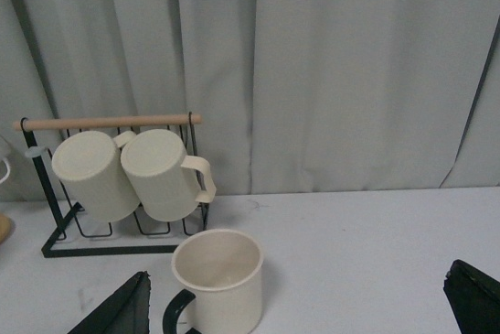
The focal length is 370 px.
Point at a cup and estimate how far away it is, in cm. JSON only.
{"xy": [218, 263], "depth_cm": 43.6}
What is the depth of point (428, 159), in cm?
59.5
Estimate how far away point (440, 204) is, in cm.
60.3
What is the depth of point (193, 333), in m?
0.377
